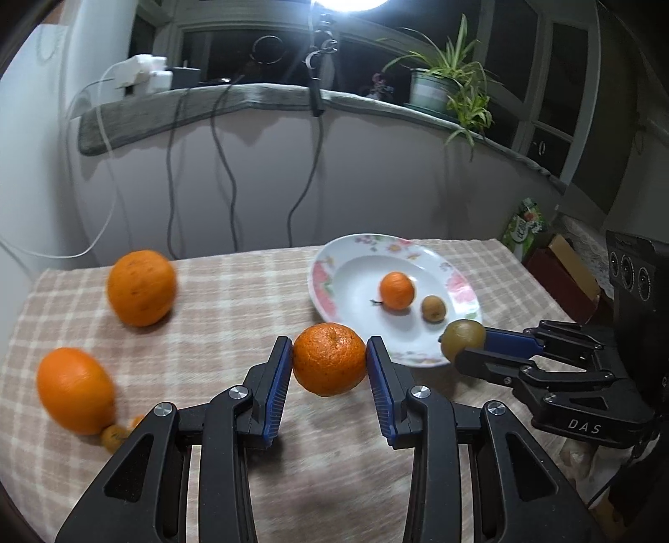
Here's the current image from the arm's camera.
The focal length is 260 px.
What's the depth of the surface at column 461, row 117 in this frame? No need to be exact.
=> Approx. 343 millimeters
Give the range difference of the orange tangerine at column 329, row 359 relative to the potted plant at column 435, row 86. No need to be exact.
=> Approx. -308 millimeters
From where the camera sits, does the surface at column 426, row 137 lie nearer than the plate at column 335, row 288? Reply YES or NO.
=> NO
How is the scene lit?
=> By a bright lamp overhead, with dark windows behind.
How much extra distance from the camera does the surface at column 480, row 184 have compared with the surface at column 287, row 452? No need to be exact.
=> Approx. 435 millimeters
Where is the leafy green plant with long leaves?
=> It is in a pot on the ledge by the window.
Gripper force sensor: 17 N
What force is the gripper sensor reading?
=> 17 N
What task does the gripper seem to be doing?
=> It seems to be picking up fruit from the table and moving it to a plate.
